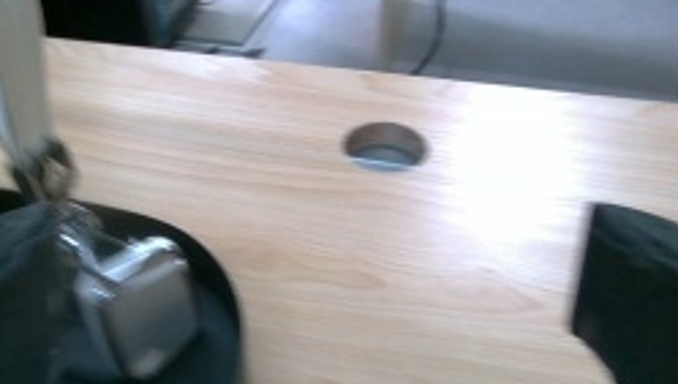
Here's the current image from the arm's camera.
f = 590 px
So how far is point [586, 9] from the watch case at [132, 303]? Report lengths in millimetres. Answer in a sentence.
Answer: Going straight from point [586, 9] to the watch case at [132, 303] covers 2113 millimetres.
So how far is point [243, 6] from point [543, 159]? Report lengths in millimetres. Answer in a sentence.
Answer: Going straight from point [243, 6] to point [543, 159] covers 1845 millimetres.
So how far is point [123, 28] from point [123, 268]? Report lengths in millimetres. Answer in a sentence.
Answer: Going straight from point [123, 28] to point [123, 268] covers 1462 millimetres.
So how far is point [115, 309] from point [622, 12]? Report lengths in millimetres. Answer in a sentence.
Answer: Going straight from point [115, 309] to point [622, 12] covers 2152 millimetres.
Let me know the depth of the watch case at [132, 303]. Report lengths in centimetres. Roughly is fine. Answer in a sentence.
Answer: Looking through the camera, the watch case at [132, 303] is about 21 centimetres away.
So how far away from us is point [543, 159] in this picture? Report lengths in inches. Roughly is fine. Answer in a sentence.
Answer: The distance from the camera to point [543, 159] is 14 inches.
